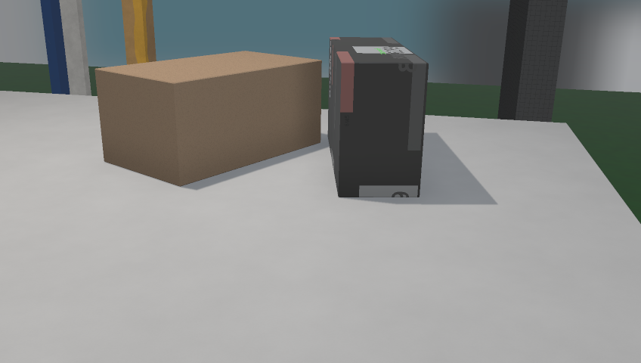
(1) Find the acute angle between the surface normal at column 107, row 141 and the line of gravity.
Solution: 90 degrees
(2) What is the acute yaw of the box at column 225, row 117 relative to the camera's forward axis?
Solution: 38 degrees
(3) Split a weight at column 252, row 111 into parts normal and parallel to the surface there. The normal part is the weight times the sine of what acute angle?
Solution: 0 degrees
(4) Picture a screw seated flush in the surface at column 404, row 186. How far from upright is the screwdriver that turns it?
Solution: 90 degrees
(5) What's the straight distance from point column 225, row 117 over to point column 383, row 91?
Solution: 6.2 in
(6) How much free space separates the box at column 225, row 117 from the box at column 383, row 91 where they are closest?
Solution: 0.4 in
